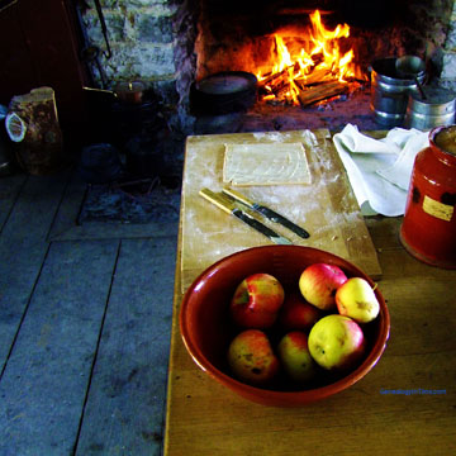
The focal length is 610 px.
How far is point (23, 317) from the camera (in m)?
1.633
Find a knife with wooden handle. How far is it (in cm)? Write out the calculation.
Location: (242, 215)
Opposite edges: (200, 190), (289, 245)
Span in the image = sqrt((289 - 200)**2 + (245 - 190)**2) = 105 px
Real span ~ 19.2 cm
Distance = focal length * real span / span in the image = 610 * 19.2 / 105 = 111.5 cm
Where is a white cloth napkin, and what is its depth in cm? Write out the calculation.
Location: (380, 166)
Opposite edges: (376, 139), (386, 215)
Span in the image = sqrt((386 - 376)**2 + (215 - 139)**2) = 77 px
Real span ~ 15.5 cm
Distance = focal length * real span / span in the image = 610 * 15.5 / 77 = 122.8 cm
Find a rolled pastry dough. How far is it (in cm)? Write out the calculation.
Location: (266, 164)
Opposite edges: (223, 164), (307, 165)
Span in the image = sqrt((307 - 223)**2 + (165 - 164)**2) = 84 px
Real span ~ 17.1 cm
Distance = focal length * real span / span in the image = 610 * 17.1 / 84 = 124.2 cm
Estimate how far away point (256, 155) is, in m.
1.283
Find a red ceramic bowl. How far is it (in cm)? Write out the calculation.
Location: (219, 327)
Opposite edges: (181, 304), (384, 345)
Span in the image = sqrt((384 - 181)**2 + (345 - 304)**2) = 207 px
Real span ~ 28.5 cm
Distance = focal length * real span / span in the image = 610 * 28.5 / 207 = 84.0 cm
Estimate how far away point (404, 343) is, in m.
0.889
